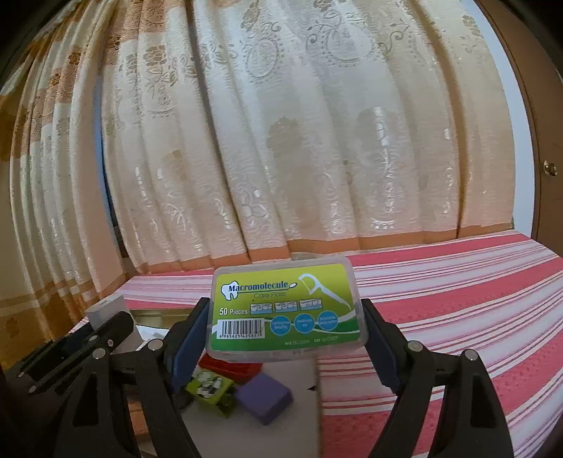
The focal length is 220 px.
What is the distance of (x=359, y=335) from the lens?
88 millimetres

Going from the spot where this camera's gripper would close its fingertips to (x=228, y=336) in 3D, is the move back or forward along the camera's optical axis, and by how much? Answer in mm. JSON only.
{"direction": "back", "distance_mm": 38}

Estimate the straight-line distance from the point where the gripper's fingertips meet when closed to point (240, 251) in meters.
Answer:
0.36

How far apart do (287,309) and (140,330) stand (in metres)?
0.30

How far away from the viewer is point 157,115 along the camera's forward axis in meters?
0.38

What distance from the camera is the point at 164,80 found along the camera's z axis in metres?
0.34

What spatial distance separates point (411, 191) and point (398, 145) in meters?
0.10

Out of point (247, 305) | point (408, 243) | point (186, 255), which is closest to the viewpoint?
point (247, 305)

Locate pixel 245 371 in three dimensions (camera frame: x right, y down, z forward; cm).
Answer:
(-3.6, 12.0, 17.6)

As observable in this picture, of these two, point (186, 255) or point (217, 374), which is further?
point (186, 255)

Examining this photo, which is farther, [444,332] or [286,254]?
[286,254]

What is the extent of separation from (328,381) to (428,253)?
349 millimetres

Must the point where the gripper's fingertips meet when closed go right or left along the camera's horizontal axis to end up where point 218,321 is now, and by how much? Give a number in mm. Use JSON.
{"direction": "left", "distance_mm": 33}

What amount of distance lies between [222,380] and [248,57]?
0.57 metres

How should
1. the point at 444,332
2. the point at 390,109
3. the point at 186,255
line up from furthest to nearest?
the point at 186,255
the point at 390,109
the point at 444,332

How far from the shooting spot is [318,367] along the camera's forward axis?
7.95 inches

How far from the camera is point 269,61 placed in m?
0.32

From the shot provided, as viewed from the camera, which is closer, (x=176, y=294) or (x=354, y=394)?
(x=354, y=394)

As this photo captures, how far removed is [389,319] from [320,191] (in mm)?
269

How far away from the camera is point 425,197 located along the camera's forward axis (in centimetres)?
39.8

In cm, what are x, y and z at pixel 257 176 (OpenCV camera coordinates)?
(-5.2, -12.8, 40.1)

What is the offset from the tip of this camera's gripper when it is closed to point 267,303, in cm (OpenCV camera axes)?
(-0.9, -0.8, -2.8)

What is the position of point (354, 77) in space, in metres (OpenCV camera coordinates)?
(0.138, -0.322, 0.315)

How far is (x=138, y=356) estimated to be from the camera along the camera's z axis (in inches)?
2.37

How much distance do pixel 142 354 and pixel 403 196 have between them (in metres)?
0.47

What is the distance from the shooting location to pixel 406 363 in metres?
0.06

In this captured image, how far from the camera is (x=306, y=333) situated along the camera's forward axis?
0.297 ft
